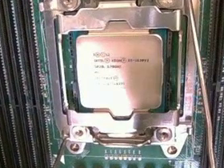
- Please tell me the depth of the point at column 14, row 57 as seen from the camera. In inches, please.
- 6.5 inches.
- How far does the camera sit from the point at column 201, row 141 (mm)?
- 171 millimeters.
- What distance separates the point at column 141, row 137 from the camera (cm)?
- 17.2 centimeters.
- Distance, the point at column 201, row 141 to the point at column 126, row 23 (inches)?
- 3.0 inches.
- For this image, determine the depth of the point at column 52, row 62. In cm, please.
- 16.5 centimeters.
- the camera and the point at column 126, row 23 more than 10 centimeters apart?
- Yes.
